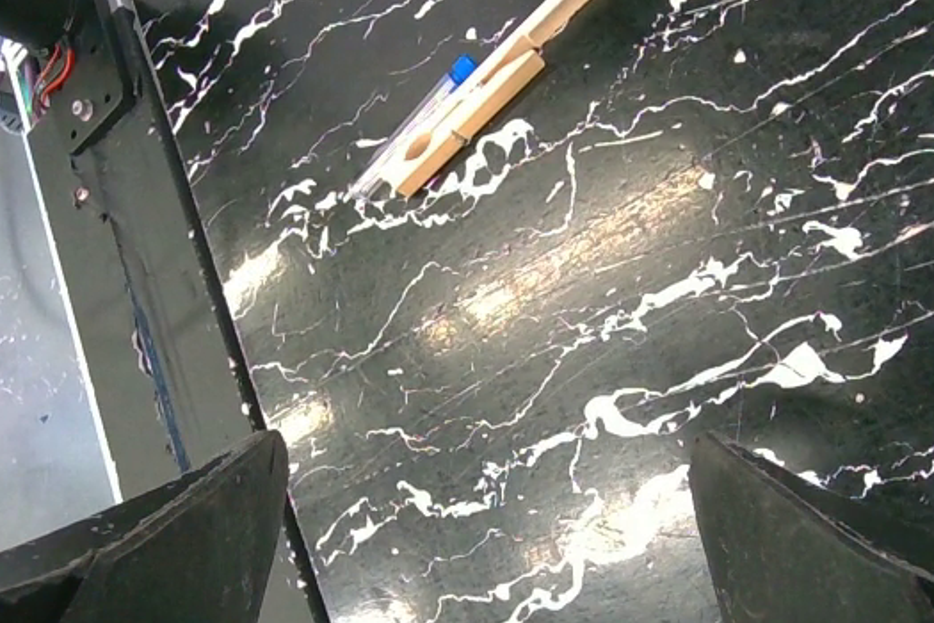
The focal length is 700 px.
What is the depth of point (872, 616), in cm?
7.7
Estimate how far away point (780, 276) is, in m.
0.26
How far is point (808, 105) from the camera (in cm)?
25.6
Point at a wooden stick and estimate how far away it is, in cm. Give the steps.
Location: (422, 152)
Edges: (511, 32), (542, 64)
Apparent size = sqrt((542 - 511)^2 + (64 - 32)^2) = 45 px
Real size ≈ 1.9 cm
Depth = focal length * real size / apparent size = 700 * 1.9 / 45 = 29.6 cm
